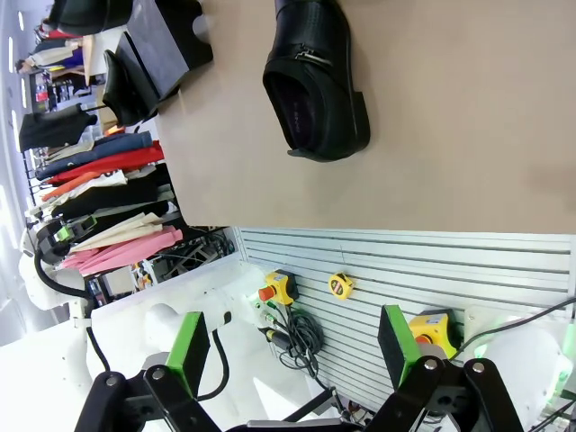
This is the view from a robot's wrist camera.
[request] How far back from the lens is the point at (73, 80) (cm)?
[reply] approximately 546.3 centimetres
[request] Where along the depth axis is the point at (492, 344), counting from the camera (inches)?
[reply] approximately 16.8 inches
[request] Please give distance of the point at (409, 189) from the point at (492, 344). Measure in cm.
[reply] approximately 30.2 centimetres
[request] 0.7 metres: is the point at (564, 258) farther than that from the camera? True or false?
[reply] false
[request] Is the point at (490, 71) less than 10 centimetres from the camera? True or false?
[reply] false
